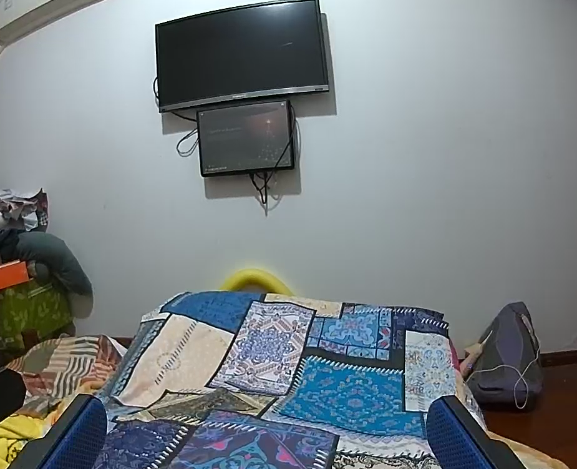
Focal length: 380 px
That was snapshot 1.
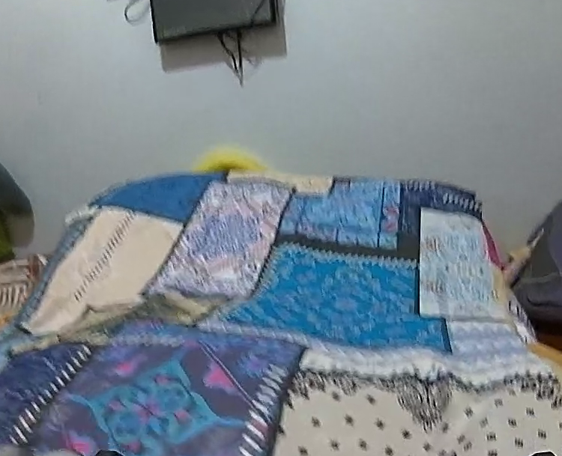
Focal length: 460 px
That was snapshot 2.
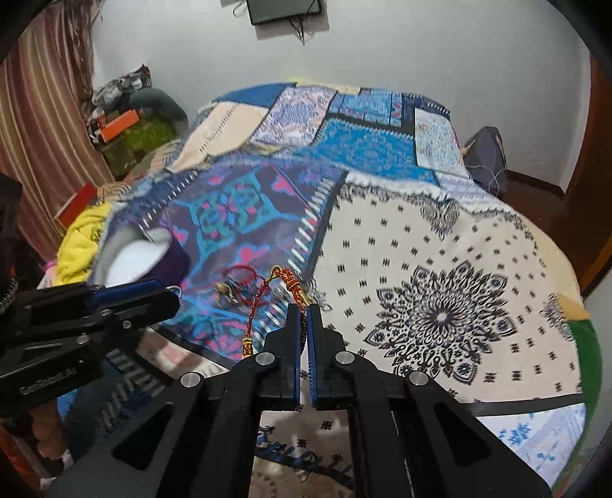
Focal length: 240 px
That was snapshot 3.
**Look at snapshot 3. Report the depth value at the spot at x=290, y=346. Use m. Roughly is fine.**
0.1

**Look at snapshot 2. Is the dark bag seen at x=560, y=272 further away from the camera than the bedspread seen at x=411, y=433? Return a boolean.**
True

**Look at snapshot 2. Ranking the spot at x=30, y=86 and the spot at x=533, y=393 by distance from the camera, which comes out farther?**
spot at x=30, y=86

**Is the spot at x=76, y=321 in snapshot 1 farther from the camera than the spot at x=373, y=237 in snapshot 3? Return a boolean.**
True

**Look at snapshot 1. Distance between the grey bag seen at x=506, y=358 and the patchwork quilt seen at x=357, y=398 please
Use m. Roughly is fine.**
1.0

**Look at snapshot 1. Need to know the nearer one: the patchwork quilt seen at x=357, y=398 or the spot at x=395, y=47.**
patchwork quilt seen at x=357, y=398

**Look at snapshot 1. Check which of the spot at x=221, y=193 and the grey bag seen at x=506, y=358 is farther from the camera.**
spot at x=221, y=193

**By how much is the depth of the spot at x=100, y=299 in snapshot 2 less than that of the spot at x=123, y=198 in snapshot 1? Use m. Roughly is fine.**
1.1

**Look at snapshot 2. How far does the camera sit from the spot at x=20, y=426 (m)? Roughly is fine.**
0.3

